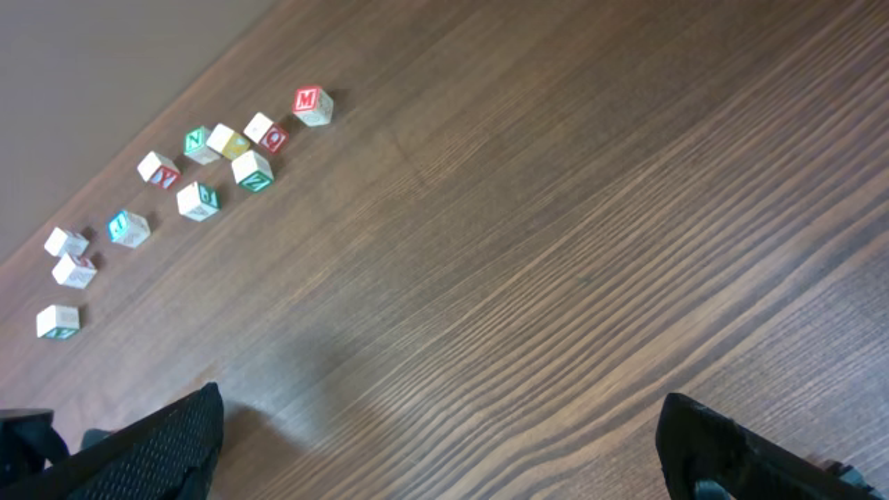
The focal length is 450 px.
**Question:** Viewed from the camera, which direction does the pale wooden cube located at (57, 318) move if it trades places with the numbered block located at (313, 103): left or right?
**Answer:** Right.

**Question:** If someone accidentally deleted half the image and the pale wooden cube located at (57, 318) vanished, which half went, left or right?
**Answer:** Left.

